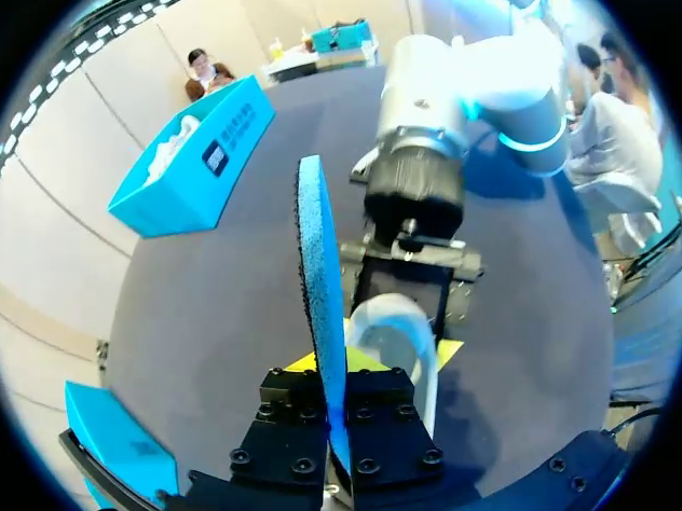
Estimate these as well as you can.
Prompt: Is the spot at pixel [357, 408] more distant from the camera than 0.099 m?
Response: no

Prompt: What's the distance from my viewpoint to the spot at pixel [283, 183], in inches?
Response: 14.0 in

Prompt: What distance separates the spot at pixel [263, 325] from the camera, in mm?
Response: 253 mm

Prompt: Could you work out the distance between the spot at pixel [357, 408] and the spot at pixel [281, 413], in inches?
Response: 1.1 in

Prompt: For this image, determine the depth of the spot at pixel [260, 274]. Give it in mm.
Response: 286 mm

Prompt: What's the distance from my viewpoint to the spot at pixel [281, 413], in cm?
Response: 6.8 cm

